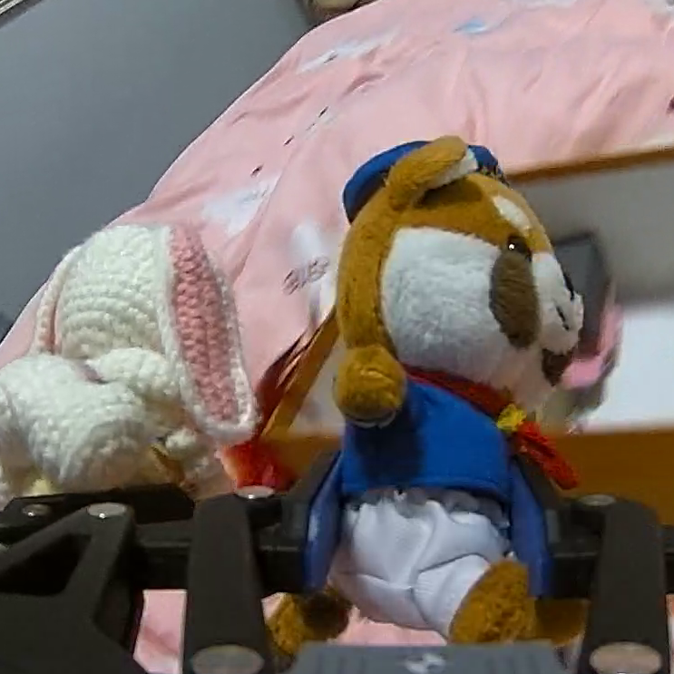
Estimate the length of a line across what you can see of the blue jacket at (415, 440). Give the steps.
Actual size ≈ 3.0 cm
Endpoints: (343, 437), (509, 445)
Size in the image = √((509 − 343)² + (445 − 437)²) = 166 px
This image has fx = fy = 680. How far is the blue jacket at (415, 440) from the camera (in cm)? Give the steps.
Depth = focal length × actual size / size in the image = 680 × 3.0 / 166 = 12.3 cm
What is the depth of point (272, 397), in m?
0.37
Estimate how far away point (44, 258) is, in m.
1.39
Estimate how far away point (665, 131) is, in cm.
50.9
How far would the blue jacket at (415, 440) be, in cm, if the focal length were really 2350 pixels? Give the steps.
Depth = focal length × actual size / size in the image = 2350 × 3.0 / 166 = 42.5 cm
